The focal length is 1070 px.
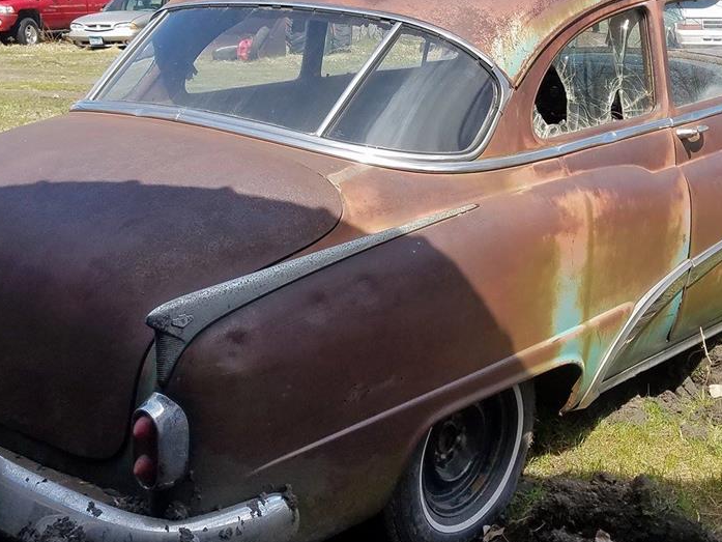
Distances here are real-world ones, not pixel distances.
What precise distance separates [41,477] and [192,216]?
0.79m

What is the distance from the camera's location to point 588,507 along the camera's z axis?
3369 mm

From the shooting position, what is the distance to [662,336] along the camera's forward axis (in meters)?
3.92

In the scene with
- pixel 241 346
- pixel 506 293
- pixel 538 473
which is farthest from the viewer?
pixel 538 473

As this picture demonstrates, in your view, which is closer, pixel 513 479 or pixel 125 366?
pixel 125 366

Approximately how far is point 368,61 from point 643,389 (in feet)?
6.16

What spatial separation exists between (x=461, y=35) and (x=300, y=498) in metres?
1.68

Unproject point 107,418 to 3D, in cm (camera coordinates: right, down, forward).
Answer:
(-62, 36, 260)

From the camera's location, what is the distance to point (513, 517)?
3426 millimetres

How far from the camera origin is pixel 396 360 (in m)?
2.76

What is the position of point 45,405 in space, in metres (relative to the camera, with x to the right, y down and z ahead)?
(-0.80, 0.34, 2.70)

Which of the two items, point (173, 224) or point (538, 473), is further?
point (538, 473)

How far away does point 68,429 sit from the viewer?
2.66 meters

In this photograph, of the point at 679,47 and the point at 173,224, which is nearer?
the point at 173,224

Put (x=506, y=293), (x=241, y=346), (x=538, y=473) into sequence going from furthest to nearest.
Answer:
1. (x=538, y=473)
2. (x=506, y=293)
3. (x=241, y=346)

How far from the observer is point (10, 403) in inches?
109

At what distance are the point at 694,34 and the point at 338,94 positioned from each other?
178 centimetres

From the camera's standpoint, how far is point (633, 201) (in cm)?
358

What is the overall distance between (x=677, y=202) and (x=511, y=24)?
2.86 feet

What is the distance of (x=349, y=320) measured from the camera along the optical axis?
2.66 m

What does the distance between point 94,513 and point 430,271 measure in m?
1.07

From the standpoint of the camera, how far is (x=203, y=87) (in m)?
3.85

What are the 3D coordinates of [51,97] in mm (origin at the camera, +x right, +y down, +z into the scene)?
(-4046, -2259, 13887)
